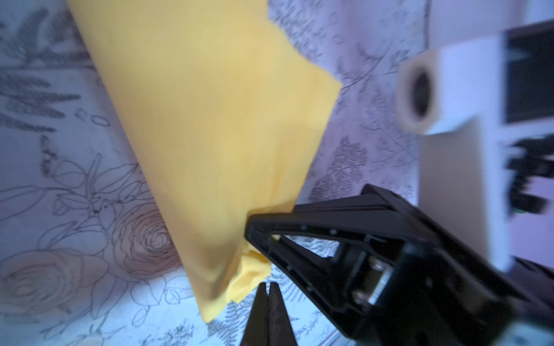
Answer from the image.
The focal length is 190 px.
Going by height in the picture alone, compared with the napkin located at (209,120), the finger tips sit lower.
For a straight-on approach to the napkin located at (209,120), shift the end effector 24 mm left and 72 mm up.
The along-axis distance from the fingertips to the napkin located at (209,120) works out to 24 mm.
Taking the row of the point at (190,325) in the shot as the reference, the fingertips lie above it.
